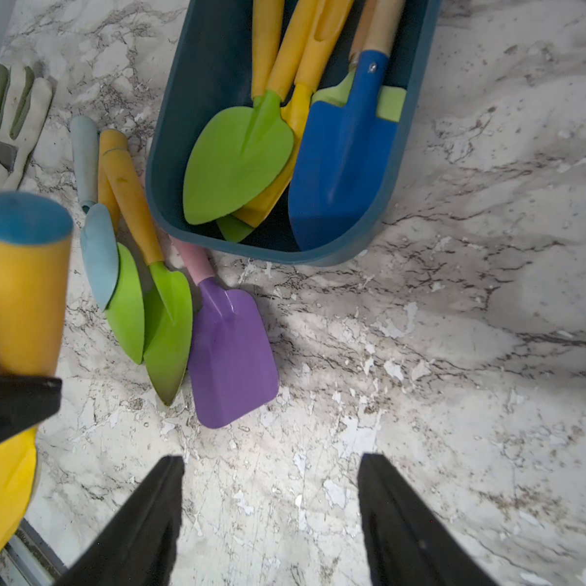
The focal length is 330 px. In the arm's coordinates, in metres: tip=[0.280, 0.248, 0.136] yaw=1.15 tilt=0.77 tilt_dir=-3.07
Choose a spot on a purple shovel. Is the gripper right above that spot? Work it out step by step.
Purple shovel: at (232, 367)
Going straight down, the gripper lands at: (347, 414)
Offset right in the image ≈ -0.080 m
Offset up in the image ≈ 0.027 m
Image right, in the arm's axes = (cos(yaw), sin(yaw)) = (cos(1.15), sin(1.15)) = (0.408, 0.913)
Image up, in the arm's axes = (-sin(yaw), cos(yaw)) = (-0.913, 0.408)
Move = offset right × image right + offset up × image up = -0.080 × (0.408, 0.913) + 0.027 × (-0.913, 0.408) = (-0.057, -0.062) m
Target = tip + move = (0.280, 0.248) + (-0.057, -0.062) = (0.223, 0.186) m
Distance to move = √((-0.057)² + (-0.062)²) = 0.084 m
Lined up (within 0.02 m)? 0.084 ≥ 0.02, so no
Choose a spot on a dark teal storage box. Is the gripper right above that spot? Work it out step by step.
Dark teal storage box: at (209, 76)
Going straight down, the gripper lands at: (347, 414)
Offset right in the image ≈ -0.085 m
Offset up in the image ≈ 0.229 m
Image right, in the arm's axes = (cos(yaw), sin(yaw)) = (cos(1.15), sin(1.15)) = (0.408, 0.913)
Image up, in the arm's axes = (-sin(yaw), cos(yaw)) = (-0.913, 0.408)
Move = offset right × image right + offset up × image up = -0.085 × (0.408, 0.913) + 0.229 × (-0.913, 0.408) = (-0.244, 0.016) m
Target = tip + move = (0.280, 0.248) + (-0.244, 0.016) = (0.036, 0.264) m
Distance to move = √((-0.244)² + 0.016²) = 0.245 m
Lined up (within 0.02 m)? 0.245 ≥ 0.02, so no
